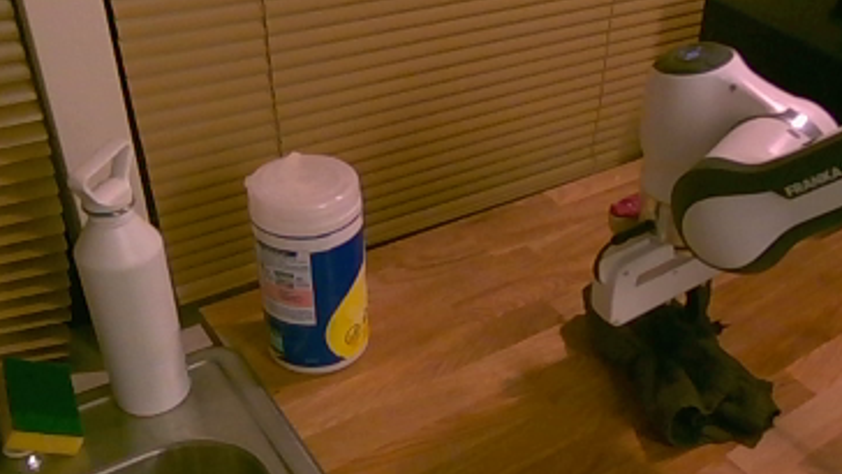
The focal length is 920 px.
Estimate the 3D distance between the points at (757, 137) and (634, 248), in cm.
17.8
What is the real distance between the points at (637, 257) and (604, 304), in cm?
6.1
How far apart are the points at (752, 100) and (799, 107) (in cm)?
3.9
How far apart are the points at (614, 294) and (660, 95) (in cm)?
19.6
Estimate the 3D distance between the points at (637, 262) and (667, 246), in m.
0.04
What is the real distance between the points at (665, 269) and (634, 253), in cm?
4.8
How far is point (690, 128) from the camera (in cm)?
78.0
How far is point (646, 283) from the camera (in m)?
0.88
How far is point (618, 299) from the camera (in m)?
0.87
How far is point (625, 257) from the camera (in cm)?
85.2
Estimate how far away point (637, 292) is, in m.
0.88
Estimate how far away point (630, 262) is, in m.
0.85
